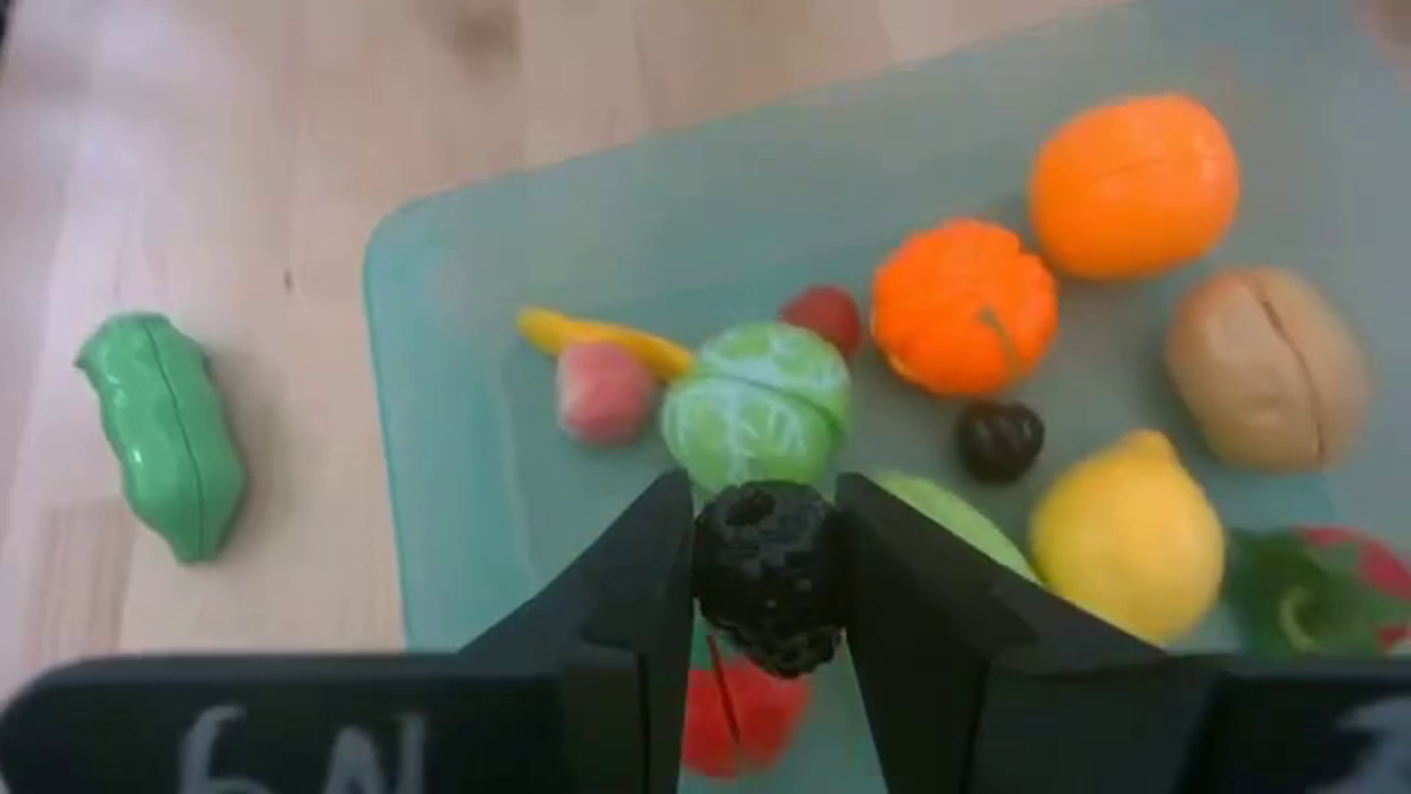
Scanning the photo bottom row first and moving up, which gets encountered earlier, the orange pumpkin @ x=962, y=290 or the dark berry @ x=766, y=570?
the dark berry
Which half of a non-mirrored copy of this photo contains the orange pumpkin, right or left?
right
If a radar at the camera scanned the scene, which of the dark berry or the orange pumpkin would give the shorter echo delay?
the dark berry
To bring the orange pumpkin to the middle of the view, should the viewport pan right or left?
right
